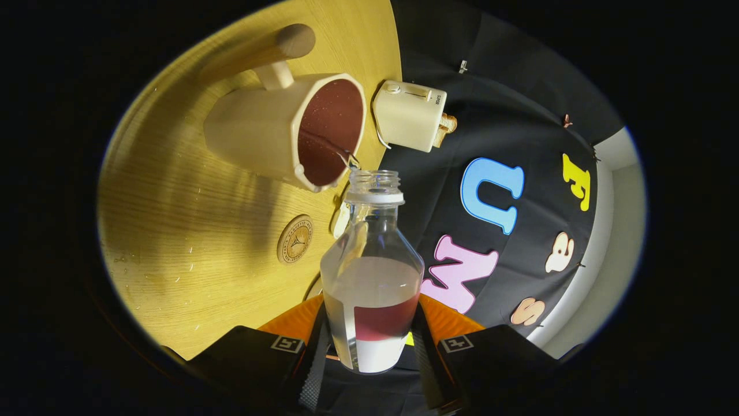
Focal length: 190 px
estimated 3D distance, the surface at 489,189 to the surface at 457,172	158 mm
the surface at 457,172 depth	680 mm
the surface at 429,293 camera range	685 mm
